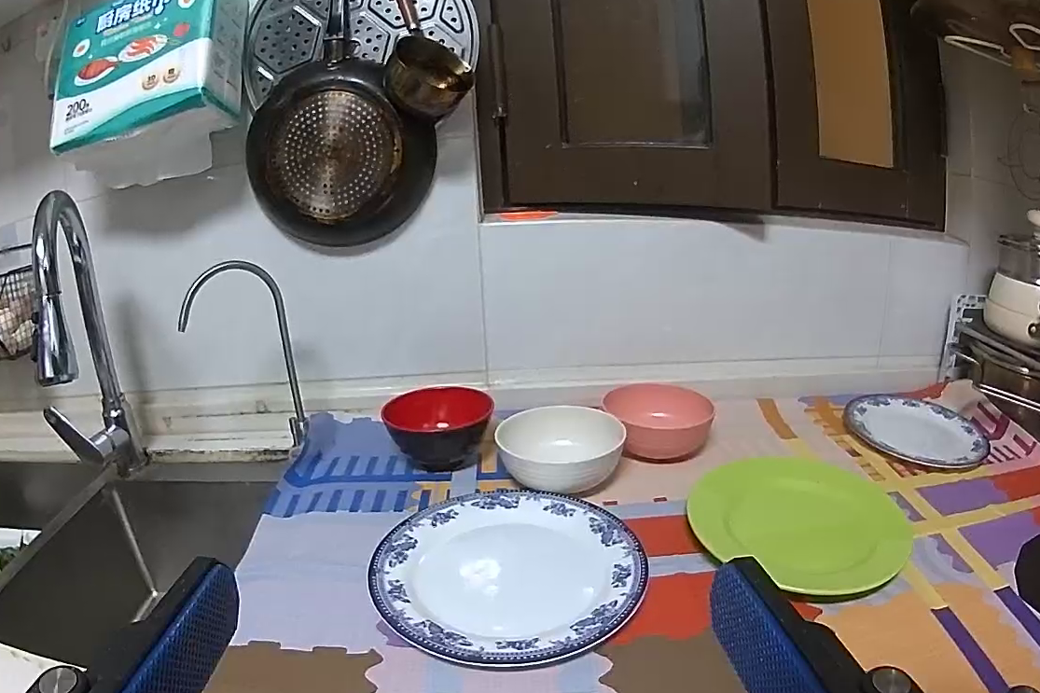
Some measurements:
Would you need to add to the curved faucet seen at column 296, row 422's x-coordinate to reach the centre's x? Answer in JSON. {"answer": "yes"}
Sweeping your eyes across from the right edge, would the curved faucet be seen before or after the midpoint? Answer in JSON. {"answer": "after"}
